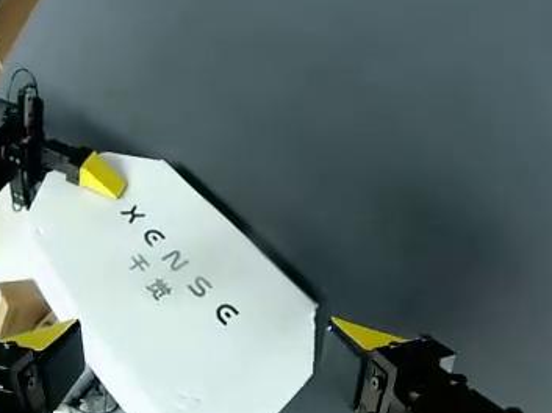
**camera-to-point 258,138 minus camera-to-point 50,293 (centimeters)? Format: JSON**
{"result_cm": 12.1}

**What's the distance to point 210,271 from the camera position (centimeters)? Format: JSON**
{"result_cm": 23.1}

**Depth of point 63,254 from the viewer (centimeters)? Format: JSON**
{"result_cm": 18.3}

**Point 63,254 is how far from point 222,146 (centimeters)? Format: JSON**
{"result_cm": 18.2}

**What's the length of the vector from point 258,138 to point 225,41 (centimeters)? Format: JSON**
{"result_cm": 12.0}

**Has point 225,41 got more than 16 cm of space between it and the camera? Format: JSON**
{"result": true}

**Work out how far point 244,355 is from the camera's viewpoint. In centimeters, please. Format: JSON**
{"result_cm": 19.8}

